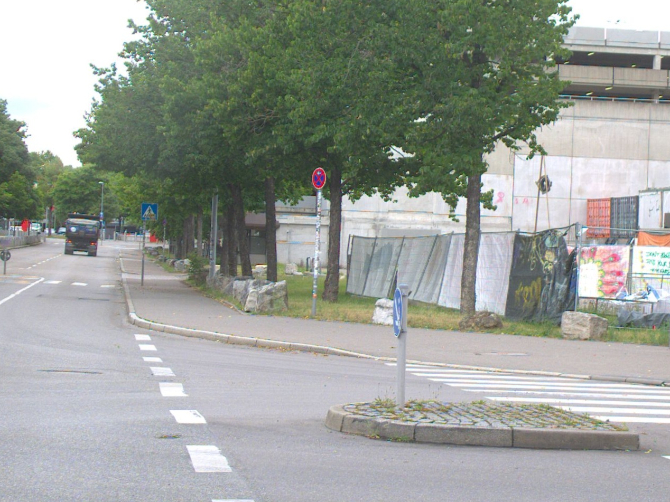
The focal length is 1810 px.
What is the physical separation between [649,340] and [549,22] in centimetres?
995

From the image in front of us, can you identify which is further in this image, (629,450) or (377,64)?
(377,64)

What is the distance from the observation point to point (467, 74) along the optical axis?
35.6m

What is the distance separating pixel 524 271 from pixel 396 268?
15426mm

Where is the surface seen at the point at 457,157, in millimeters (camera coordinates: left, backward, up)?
(-2608, -38438, 1982)

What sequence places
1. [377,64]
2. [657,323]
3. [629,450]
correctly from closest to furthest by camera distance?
[629,450], [657,323], [377,64]

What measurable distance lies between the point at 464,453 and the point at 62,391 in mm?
5871

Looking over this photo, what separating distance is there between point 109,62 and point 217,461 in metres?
41.8

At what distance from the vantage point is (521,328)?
3269 cm

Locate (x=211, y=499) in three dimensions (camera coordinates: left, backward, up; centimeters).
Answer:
(74, -1087, -148)

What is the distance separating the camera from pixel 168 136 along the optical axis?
53614 mm

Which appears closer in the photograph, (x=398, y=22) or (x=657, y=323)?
(x=657, y=323)

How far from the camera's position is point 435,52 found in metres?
34.9

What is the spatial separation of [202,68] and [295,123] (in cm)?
882

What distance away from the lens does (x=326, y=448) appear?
13764 millimetres

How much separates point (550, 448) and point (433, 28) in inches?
869

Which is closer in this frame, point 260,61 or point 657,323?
point 657,323

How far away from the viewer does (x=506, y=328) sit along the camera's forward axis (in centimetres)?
3228

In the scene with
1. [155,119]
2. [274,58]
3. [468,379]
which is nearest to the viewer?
[468,379]

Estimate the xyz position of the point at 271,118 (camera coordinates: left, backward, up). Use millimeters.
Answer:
(1592, -45299, 3293)

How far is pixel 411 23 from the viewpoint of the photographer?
35289 millimetres

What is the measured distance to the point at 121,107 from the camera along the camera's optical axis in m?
51.4

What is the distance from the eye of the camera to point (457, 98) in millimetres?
36652
